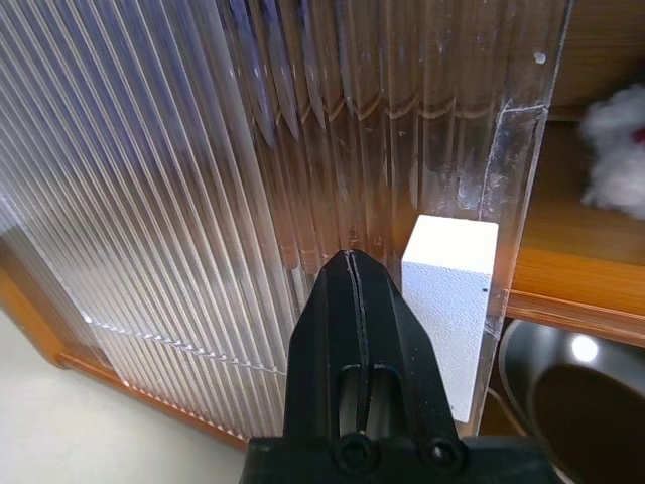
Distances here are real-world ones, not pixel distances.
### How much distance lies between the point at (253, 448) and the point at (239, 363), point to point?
174 millimetres.

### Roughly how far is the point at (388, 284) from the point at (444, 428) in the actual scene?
36 millimetres.

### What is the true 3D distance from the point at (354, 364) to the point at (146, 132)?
131 millimetres.

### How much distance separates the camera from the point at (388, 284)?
93 millimetres.

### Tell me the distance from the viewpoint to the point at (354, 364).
69 millimetres.

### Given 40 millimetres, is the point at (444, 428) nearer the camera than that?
No.

